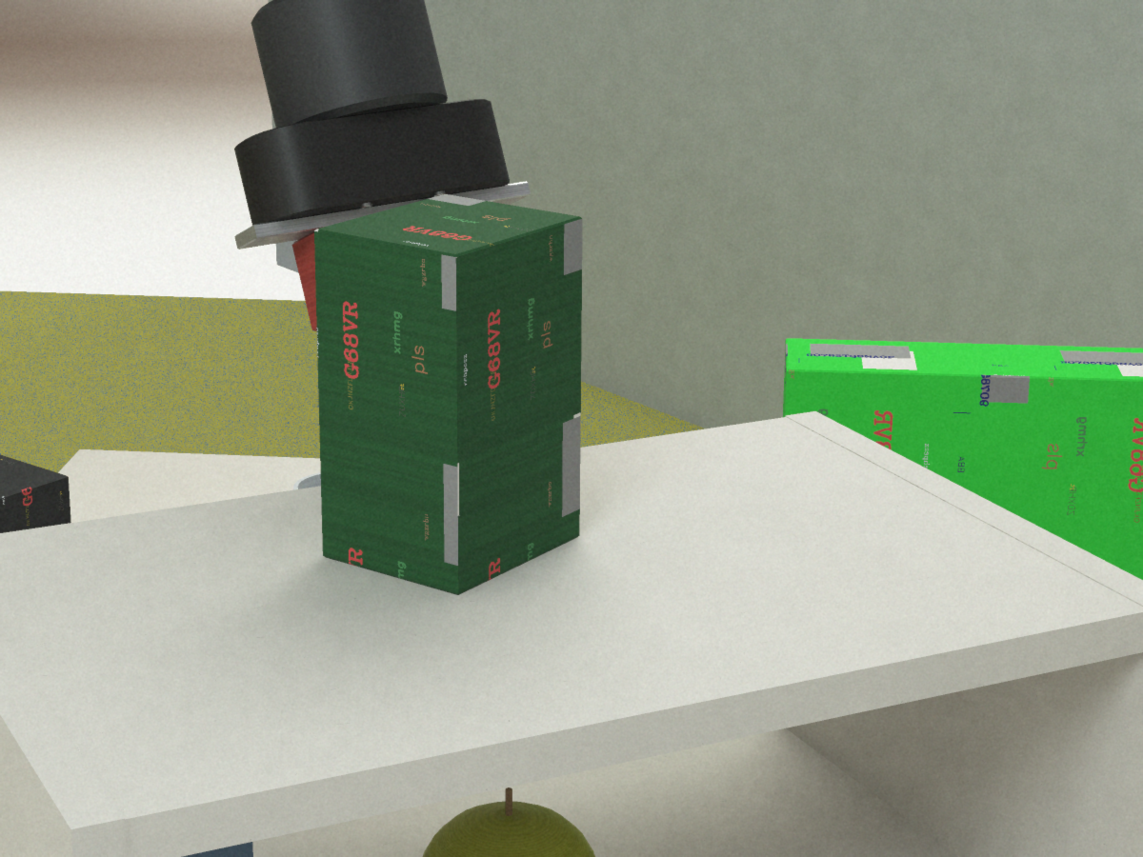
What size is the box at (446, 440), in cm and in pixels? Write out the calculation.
Real size ≈ 15.0 cm
Edge pixels: (445, 590), (448, 194)
Size in pixels = √((448 - 445)² + (590 - 194)²) = 396 px
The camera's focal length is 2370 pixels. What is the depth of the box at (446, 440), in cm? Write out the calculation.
Depth = focal length × real size / size in pixels = 2370 × 15.0 / 396 = 89.8 cm
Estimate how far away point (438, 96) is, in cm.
97.5
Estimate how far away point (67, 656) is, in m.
0.790
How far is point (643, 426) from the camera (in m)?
5.084
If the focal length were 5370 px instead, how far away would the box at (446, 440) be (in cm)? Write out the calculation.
Depth = focal length × real size / size in pixels = 5370 × 15.0 / 396 = 203.4 cm
